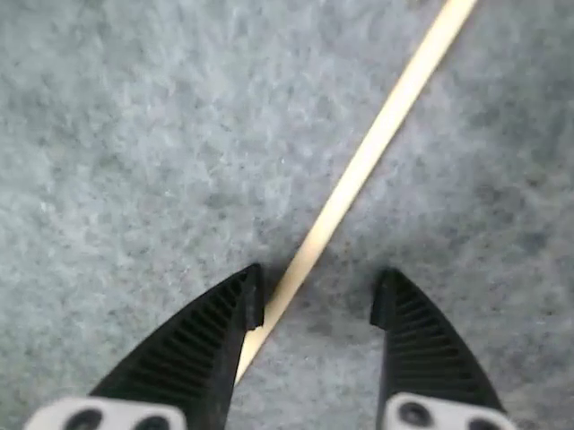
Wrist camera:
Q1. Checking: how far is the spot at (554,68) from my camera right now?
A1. approx. 0.10 m

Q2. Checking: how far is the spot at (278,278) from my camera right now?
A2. approx. 0.12 m

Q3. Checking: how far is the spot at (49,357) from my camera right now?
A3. approx. 0.13 m

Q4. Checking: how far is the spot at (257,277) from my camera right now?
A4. approx. 0.12 m

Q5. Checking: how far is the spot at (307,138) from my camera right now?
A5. approx. 0.10 m

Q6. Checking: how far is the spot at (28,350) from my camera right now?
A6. approx. 0.13 m

